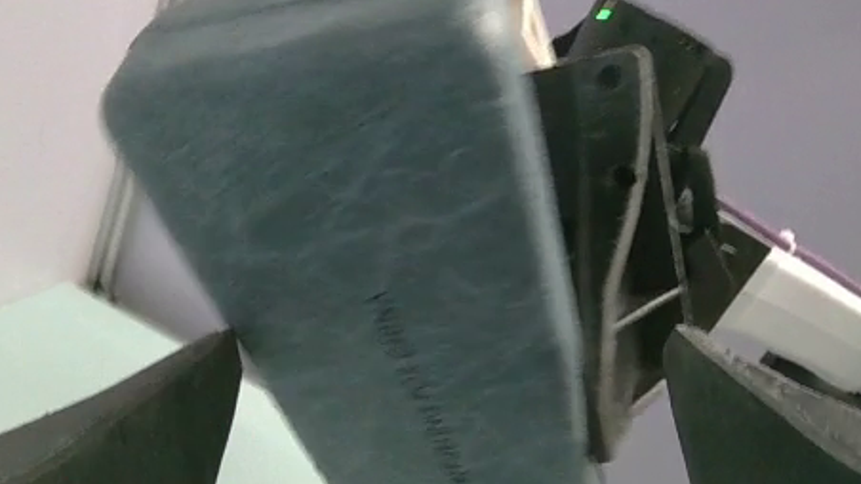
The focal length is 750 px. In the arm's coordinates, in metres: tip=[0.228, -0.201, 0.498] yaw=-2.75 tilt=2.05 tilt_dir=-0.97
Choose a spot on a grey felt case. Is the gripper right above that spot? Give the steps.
Grey felt case: pixel (328, 132)
Where the gripper would land: (446, 326)
Error right in the image ≈ -0.033 m
Error up in the image ≈ -0.014 m (measured in the arm's xy plane; from this camera angle, the point appears above the landing spot)
Image right, in the arm's axes = (cos(yaw), sin(yaw)) = (cos(-2.75), sin(-2.75)) = (-0.924, -0.382)
Image up, in the arm's axes = (-sin(yaw), cos(yaw)) = (0.382, -0.924)
Move = error right × image right + error up × image up = -0.033 × (-0.924, -0.382) + (-0.014) × (0.382, -0.924) = (0.025, 0.026) m
New position = tip + move = (0.228, -0.201) + (0.025, 0.026) = (0.253, -0.175) m
Distance to move = √(0.025² + 0.026²) = 0.036 m
Lined up (within 0.02 m)? 0.036 ≥ 0.02, so no
